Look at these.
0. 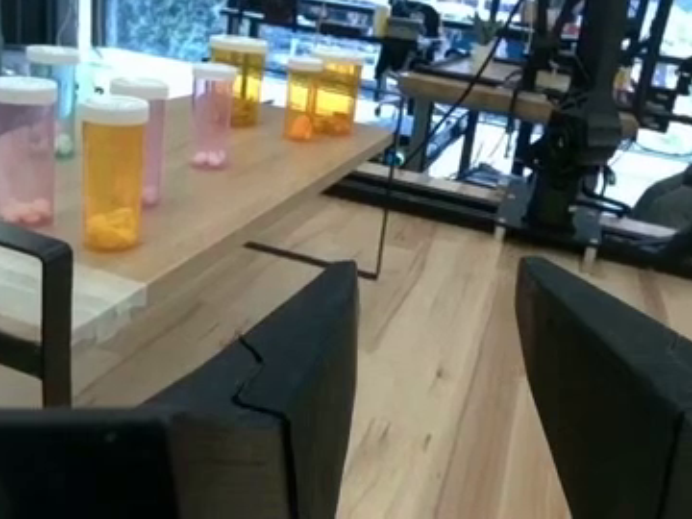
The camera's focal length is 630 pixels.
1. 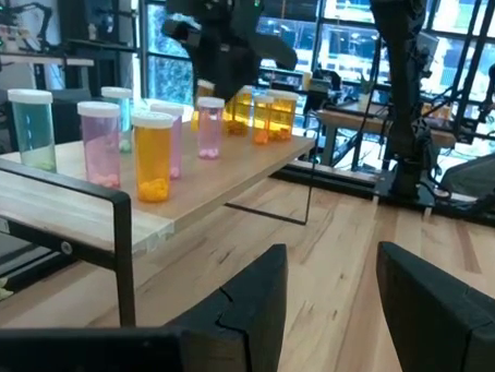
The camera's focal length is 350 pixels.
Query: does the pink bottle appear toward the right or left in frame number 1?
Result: Left.
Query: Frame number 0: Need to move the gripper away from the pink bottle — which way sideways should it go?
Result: Right.
